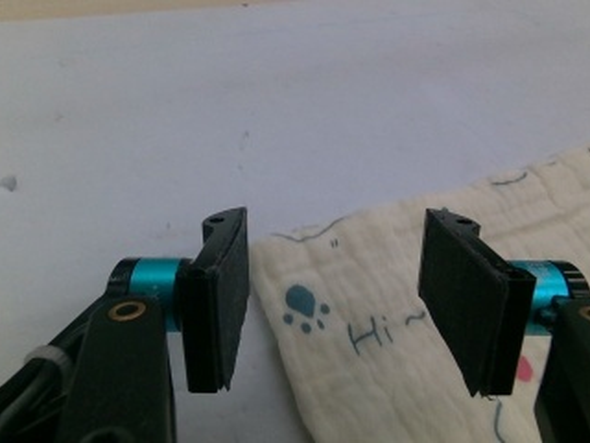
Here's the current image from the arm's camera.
Query: For the cloth at <386, 305> and the point at <511, 294>, whose distance to the camera is larger? Answer in JSON.
Result: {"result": "cloth at <386, 305>"}
Query: depth from camera for the point at <148, 290>
Answer in centimetres. Round it. Answer in JSON.
Result: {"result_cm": 7}
Query: Which is the closer of the two, the point at <211, 383> or the point at <76, 109>? Answer in JSON.
Result: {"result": "point at <211, 383>"}
Query: Can you tell how far the point at <137, 117> is from the camera, in centimetres? Round it. Answer in JSON.
Result: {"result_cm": 16}
Query: What's the distance to the point at <401, 268> from the camera position, in centimetres? Round it. Answer in JSON.
Result: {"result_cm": 14}
Query: Please report the distance between the lens and the point at <212, 189>. Answer in centimetres. Round it. Answer in JSON.
Result: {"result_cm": 15}
